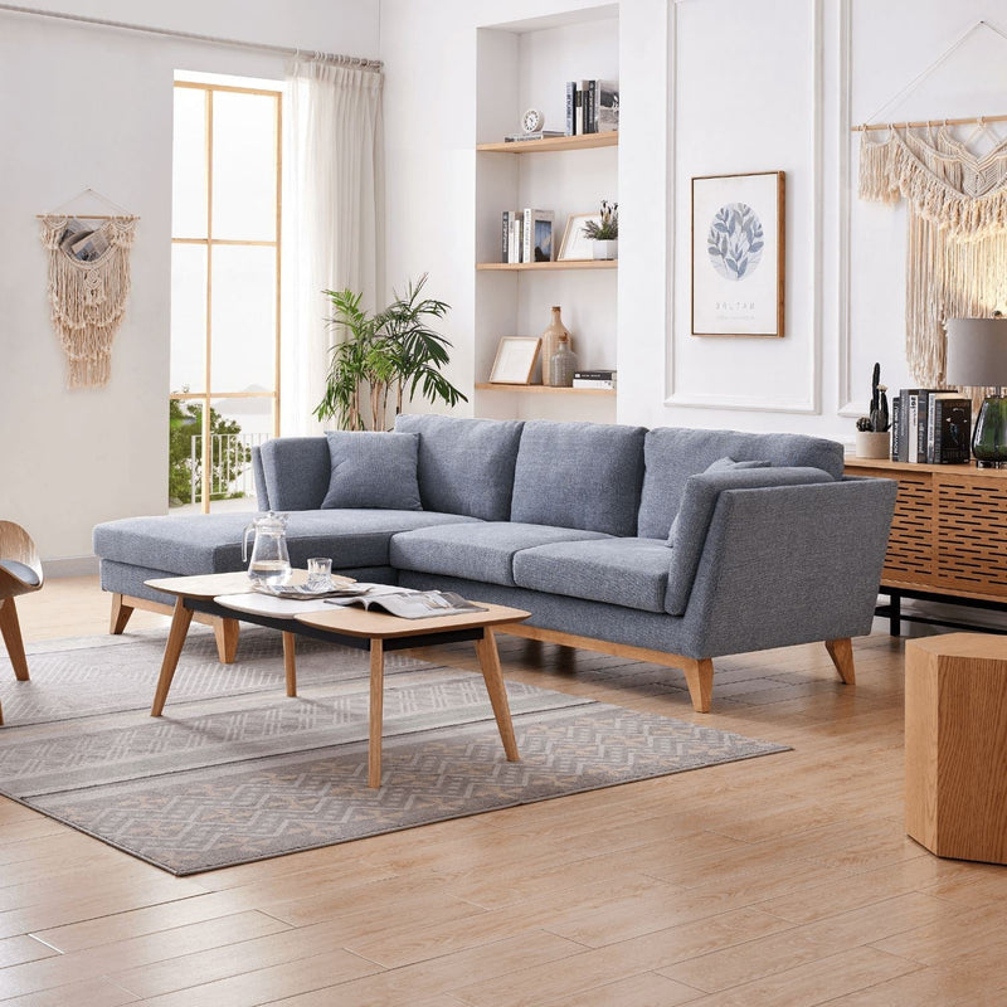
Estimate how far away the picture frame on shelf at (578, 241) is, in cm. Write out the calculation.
Edge pixels: (577, 214), (577, 261)
Actual size ≈ 24.1 cm
Size in the image = 261 - 214 = 47 px
Focal length ≈ 1550 px
Depth = focal length × actual size / size in the image = 1550 × 24.1 / 47 = 794.8 cm
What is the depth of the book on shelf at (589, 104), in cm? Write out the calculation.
Edge pixels: (588, 80), (587, 134)
Actual size ≈ 26.6 cm
Size in the image = √((588 - 587)² + (134 - 80)²) = 54 px
Depth = focal length × actual size / size in the image = 1550 × 26.6 / 54 = 763.5 cm
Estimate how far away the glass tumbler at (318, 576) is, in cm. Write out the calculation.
Edge pixels: (319, 557), (319, 591)
Actual size ≈ 9.9 cm
Size in the image = 591 - 557 = 34 px
Depth = focal length × actual size / size in the image = 1550 × 9.9 / 34 = 451.3 cm
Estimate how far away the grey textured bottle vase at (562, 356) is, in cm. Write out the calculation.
Edge pixels: (563, 333), (562, 387)
Actual size ≈ 28.1 cm
Size in the image = √((563 - 562)² + (387 - 333)²) = 54 px
Depth = focal length × actual size / size in the image = 1550 × 28.1 / 54 = 806.6 cm
